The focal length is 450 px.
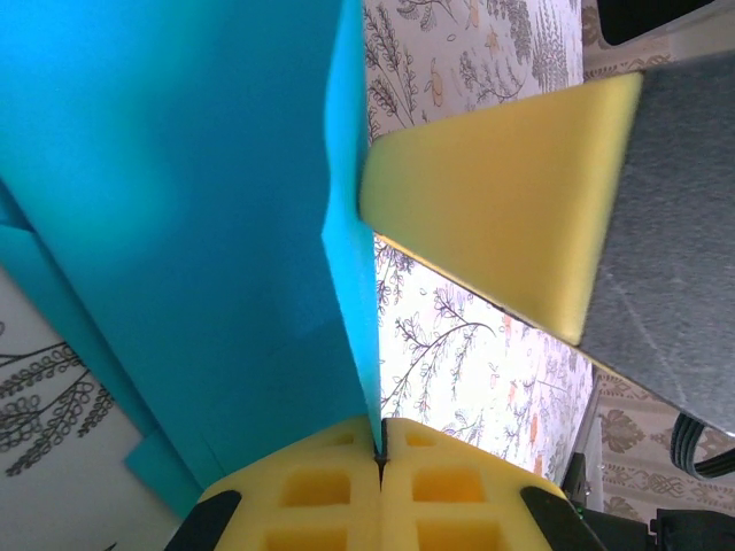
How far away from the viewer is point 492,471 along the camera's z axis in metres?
0.067

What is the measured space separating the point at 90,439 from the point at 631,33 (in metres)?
0.162

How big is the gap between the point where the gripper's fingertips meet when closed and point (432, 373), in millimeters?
87

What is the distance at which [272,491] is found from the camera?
0.208 ft

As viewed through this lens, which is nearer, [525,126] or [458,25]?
[525,126]

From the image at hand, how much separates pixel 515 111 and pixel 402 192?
20 millimetres

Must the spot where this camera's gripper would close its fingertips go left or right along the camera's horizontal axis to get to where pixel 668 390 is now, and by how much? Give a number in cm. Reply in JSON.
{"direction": "right", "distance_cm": 3.8}

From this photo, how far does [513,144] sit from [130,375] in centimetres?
7.2

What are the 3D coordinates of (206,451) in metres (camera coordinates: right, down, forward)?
(-0.033, 0.035, 0.088)

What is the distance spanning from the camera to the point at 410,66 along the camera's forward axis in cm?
16.3

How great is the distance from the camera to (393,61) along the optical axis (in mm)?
153

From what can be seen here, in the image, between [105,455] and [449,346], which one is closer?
[105,455]

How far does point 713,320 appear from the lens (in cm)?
5.8

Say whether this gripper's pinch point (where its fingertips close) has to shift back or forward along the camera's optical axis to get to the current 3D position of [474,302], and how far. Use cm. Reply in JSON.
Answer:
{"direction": "forward", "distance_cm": 12.5}

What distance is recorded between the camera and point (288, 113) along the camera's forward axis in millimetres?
89

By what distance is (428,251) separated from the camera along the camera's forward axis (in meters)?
0.069

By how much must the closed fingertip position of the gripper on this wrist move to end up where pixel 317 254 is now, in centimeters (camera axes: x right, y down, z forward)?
(-1.3, -3.9, 0.1)

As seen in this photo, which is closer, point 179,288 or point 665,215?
point 665,215

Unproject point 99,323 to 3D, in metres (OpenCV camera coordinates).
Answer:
(-0.044, 0.008, 0.072)

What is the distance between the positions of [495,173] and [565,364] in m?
0.409

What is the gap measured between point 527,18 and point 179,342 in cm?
33.0

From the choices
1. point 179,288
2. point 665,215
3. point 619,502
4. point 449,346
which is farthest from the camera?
point 619,502

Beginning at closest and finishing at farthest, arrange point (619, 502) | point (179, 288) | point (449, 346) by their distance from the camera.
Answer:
1. point (179, 288)
2. point (449, 346)
3. point (619, 502)

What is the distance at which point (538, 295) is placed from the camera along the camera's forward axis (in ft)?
0.198

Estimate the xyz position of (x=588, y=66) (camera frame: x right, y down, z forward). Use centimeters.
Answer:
(28.5, -27.6, 58.2)

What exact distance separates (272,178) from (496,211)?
0.048m

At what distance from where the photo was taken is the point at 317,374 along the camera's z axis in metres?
0.101
